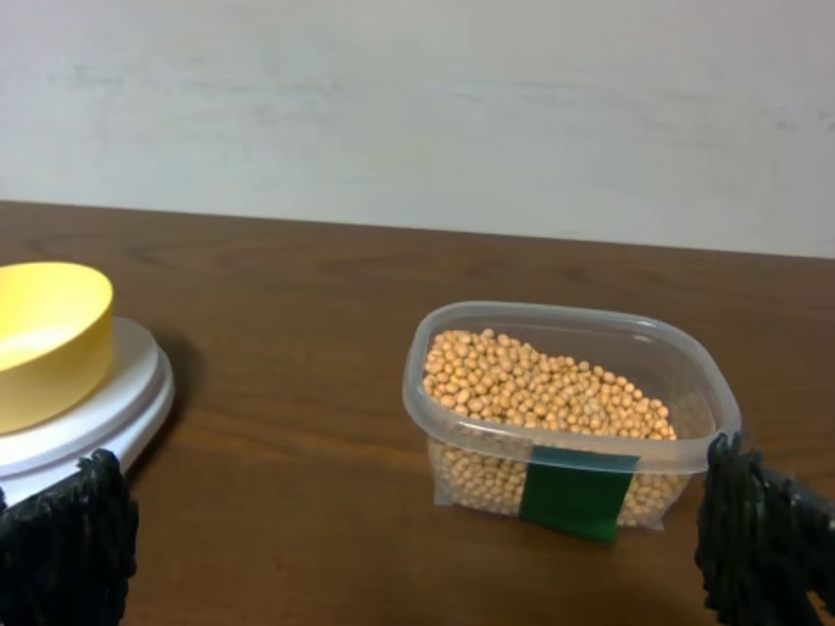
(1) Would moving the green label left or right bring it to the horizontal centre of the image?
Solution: left
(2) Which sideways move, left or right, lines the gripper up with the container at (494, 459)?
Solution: right
